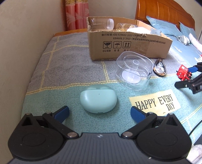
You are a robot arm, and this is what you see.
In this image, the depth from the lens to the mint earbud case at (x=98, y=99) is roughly 0.141 m.
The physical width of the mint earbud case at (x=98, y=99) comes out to 0.060 m.
